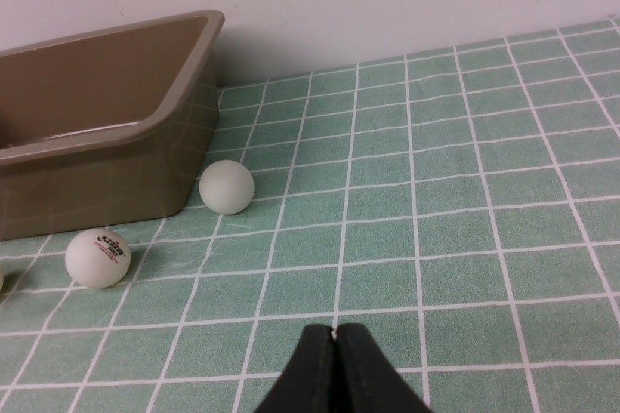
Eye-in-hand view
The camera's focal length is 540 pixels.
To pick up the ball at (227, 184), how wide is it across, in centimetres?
3.9

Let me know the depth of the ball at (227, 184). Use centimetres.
37.9

